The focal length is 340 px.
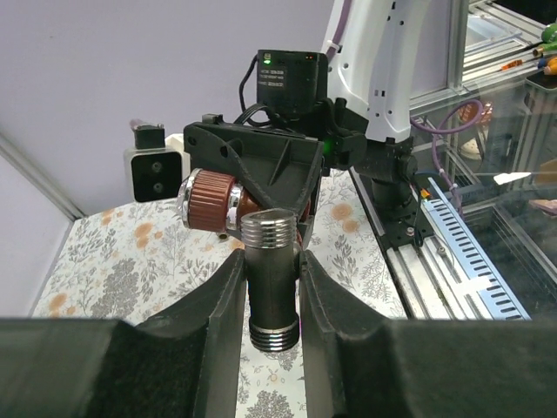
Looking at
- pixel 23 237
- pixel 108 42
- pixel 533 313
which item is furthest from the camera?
pixel 23 237

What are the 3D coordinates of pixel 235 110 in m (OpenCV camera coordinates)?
(-0.104, -0.240, 0.784)

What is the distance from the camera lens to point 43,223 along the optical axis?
32.61 inches

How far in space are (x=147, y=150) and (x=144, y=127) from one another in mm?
18

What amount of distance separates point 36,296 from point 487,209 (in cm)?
91.1

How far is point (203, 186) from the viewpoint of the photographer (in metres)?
0.200

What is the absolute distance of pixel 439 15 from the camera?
689 mm

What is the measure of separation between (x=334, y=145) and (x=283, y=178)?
15.8 centimetres

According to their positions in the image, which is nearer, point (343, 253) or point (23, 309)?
point (343, 253)

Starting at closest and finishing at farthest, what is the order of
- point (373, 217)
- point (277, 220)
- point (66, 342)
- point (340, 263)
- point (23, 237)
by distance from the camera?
point (66, 342) → point (277, 220) → point (340, 263) → point (373, 217) → point (23, 237)

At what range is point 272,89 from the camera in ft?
0.975

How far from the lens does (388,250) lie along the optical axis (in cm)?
54.3

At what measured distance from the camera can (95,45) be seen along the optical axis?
2.160 feet

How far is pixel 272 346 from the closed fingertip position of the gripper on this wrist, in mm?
40

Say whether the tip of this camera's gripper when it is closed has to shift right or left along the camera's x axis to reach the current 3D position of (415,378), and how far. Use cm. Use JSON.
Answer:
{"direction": "right", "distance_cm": 1.7}

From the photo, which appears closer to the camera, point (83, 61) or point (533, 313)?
point (533, 313)

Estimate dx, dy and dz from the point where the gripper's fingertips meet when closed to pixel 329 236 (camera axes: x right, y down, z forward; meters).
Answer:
(0.090, 0.022, 0.450)

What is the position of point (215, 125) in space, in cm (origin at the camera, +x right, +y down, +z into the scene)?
(-4.7, -6.3, 24.2)

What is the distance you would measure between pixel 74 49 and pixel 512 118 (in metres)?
0.879

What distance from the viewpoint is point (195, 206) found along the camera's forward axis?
19.9 centimetres

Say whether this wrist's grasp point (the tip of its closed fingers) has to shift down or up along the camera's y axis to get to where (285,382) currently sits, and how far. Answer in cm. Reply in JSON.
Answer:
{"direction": "down", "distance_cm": 20.8}

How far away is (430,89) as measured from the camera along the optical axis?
804 millimetres

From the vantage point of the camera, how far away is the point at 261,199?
0.606ft

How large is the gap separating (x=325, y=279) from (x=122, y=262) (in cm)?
71.0

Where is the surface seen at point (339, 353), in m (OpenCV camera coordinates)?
(0.008, 0.020, 0.048)

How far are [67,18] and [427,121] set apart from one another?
2.505ft

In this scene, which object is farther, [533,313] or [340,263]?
[340,263]
